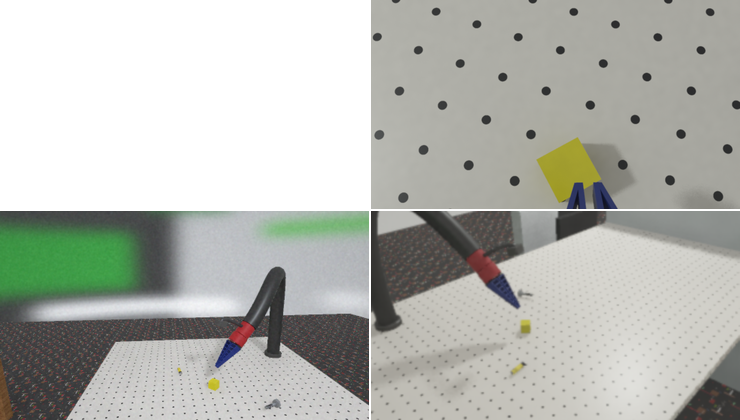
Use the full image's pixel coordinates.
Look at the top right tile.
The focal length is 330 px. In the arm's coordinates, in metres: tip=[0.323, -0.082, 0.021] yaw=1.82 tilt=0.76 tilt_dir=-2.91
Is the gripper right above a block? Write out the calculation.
Block: at (568, 169)
Where the gripper would land if lowered straight down: (578, 189)
Error right in the picture ≈ -0.007 m
Error up in the picture ≈ 0.014 m
Picture right, in the arm's axes = (cos(yaw), sin(yaw)) = (cos(1.82), sin(1.82)) = (-0.247, 0.969)
Picture up, in the arm's axes = (-sin(yaw), cos(yaw)) = (-0.969, -0.247)
Move = error right × picture right + error up × picture up = -0.007 × (-0.247, 0.969) + 0.014 × (-0.969, -0.247) = (-0.012, -0.010) m
Target = tip + move = (0.323, -0.082) + (-0.012, -0.010) = (0.311, -0.092) m
Distance to move = √((-0.012)² + (-0.010)²) = 0.016 m
Lined up (within 0.02 m)? 0.016 < 0.02, so yes
